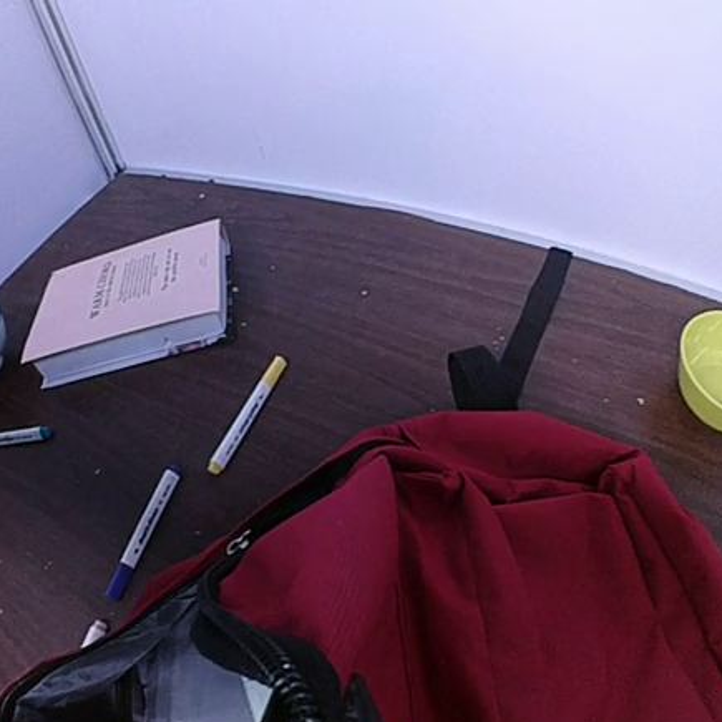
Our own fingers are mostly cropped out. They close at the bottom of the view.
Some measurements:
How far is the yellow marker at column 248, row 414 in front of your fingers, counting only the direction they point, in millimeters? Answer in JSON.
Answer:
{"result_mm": 367}
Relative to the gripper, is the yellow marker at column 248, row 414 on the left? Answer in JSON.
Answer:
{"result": true}
